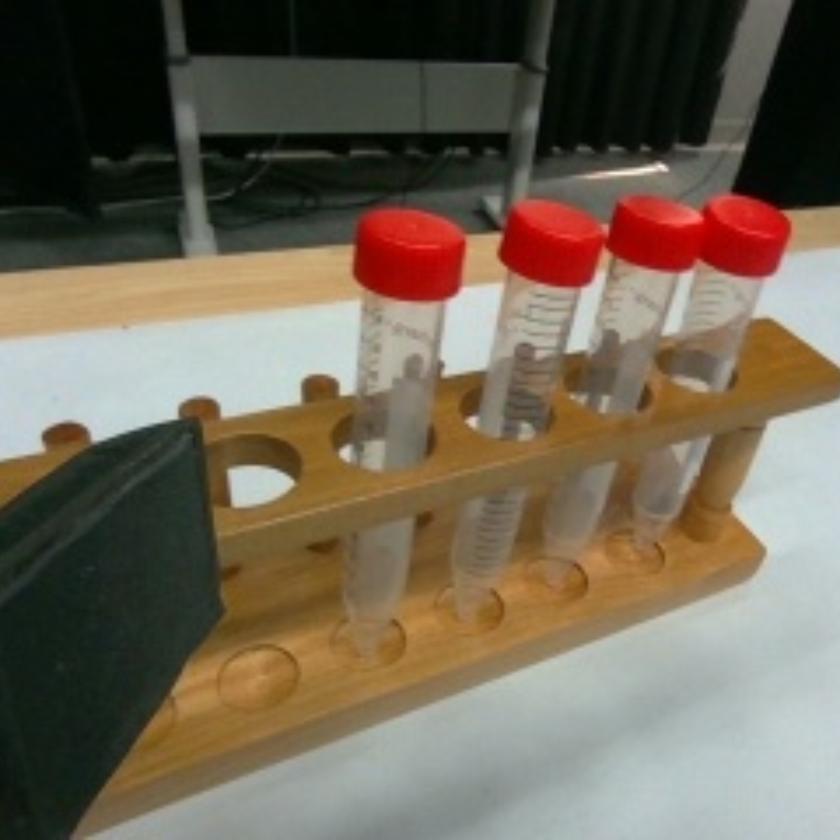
Question: closest to cam between the red cap located at (407, 239) and the wooden rack located at (281, 691)?
Answer: red cap

Question: What gripper opening do I need for the red cap located at (407, 239) in cm? A rough figure will do. Number only.
Answer: 2

